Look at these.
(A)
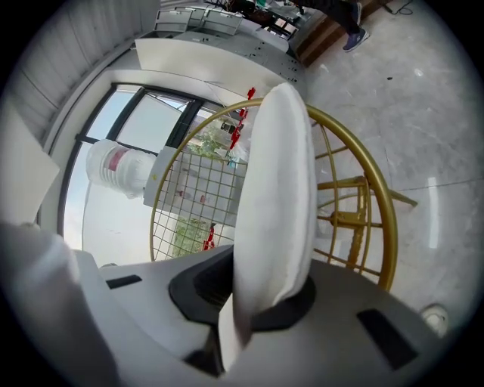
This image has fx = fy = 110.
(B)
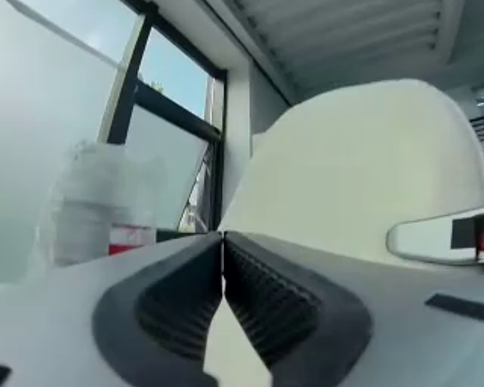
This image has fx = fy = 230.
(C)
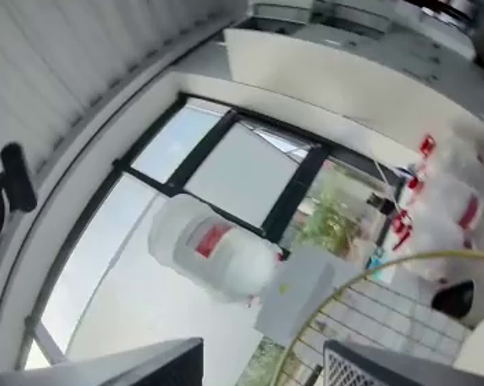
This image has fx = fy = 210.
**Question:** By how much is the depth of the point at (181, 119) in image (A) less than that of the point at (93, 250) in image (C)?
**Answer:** 32.8 cm

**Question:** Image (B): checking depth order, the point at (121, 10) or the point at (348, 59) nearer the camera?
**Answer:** the point at (121, 10)

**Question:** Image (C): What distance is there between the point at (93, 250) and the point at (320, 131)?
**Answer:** about 190.3 cm

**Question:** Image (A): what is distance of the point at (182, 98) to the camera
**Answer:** about 106.8 cm

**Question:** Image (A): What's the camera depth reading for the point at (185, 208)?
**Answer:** about 47.7 cm

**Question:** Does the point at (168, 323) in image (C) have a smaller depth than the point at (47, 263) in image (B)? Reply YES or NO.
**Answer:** NO

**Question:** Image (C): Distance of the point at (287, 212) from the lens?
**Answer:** about 136.6 cm

